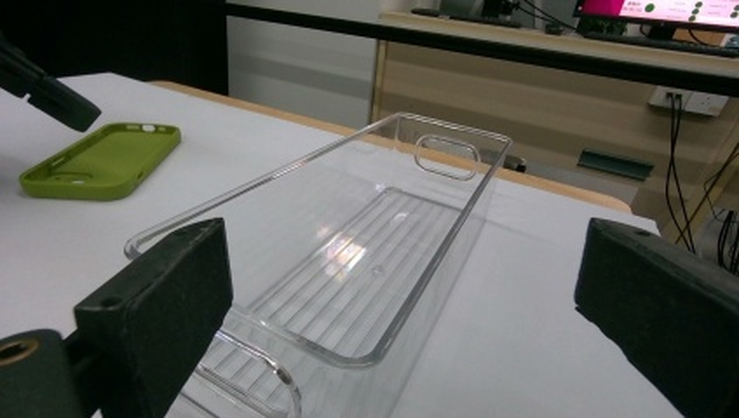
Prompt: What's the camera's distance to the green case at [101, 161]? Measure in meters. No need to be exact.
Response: 0.34 m.

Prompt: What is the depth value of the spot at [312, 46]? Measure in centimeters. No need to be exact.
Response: 158 cm.

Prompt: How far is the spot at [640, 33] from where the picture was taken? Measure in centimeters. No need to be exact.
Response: 143 cm.

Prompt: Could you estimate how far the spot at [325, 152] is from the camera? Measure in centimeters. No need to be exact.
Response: 23 cm.

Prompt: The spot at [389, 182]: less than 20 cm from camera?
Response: No.

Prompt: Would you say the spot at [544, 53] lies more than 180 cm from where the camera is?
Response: No.

